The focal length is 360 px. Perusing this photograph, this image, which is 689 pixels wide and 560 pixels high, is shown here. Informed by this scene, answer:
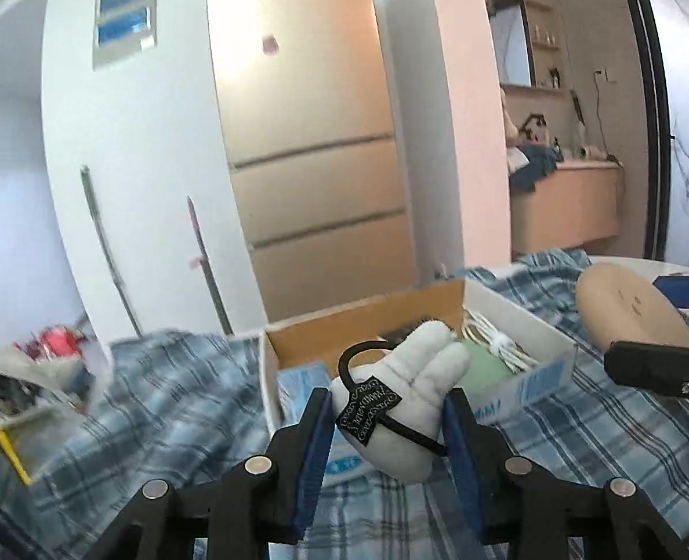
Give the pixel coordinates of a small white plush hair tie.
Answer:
(417, 384)

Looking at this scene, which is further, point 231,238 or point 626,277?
point 231,238

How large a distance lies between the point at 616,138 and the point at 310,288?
186.9cm

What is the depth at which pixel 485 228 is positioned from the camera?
1.33m

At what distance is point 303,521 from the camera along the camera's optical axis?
0.07 metres

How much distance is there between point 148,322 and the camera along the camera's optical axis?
5.015 feet

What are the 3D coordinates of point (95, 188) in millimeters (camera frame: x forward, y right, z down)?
(1288, -1134, -428)

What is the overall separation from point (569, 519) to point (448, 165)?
4.497 ft

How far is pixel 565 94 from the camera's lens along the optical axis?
1.65 meters

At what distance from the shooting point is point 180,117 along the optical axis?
1.31 metres

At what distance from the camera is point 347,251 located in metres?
1.13

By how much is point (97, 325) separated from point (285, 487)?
1.86 metres

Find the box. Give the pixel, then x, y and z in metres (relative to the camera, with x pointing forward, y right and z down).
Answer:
(365, 320), at (0.385, 0.023, 0.044)

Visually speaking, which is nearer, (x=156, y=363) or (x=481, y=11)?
(x=156, y=363)

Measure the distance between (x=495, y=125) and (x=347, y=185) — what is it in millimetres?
658

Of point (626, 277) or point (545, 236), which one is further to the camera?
point (545, 236)

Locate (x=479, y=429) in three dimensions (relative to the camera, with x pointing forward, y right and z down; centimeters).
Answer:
(8.9, 3.8, 4.2)

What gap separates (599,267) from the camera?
14.1cm

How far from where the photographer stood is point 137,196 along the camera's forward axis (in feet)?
4.45
